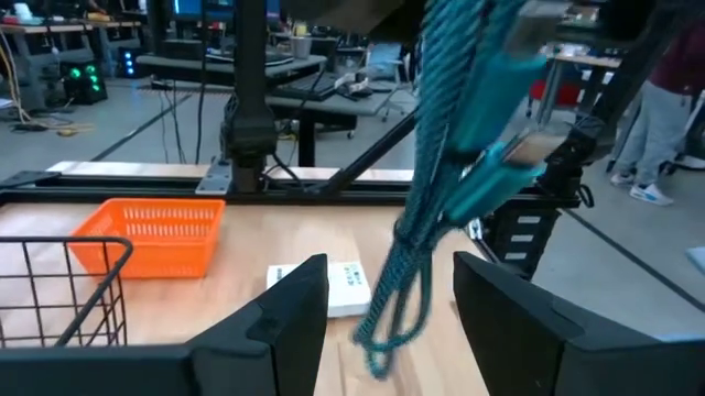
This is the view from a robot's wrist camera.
Along the viewing direction, how far away is point x=584, y=215 in feet?
=> 8
is the camera less than 20 feet away from point x=155, y=136
=> yes
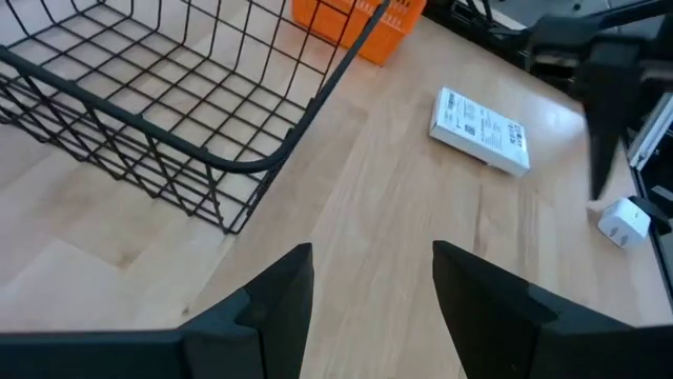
Along the viewing direction, how far away is point x=625, y=135 in feet?
=> 2
is the camera less than 2.1 feet away from point x=372, y=213
=> yes
